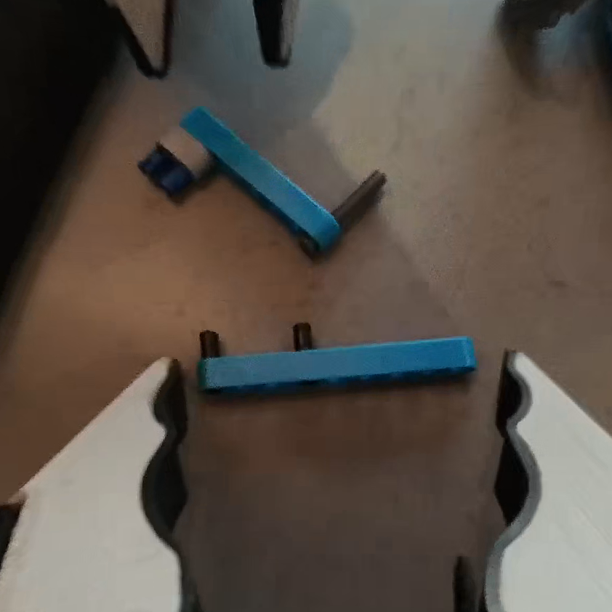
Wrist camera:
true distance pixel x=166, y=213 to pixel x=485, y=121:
9.6 centimeters.
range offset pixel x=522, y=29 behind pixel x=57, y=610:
12.5 centimeters.
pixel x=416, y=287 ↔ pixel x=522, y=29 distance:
9.1 centimeters.
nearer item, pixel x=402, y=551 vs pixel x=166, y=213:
Pixel x=402, y=551.
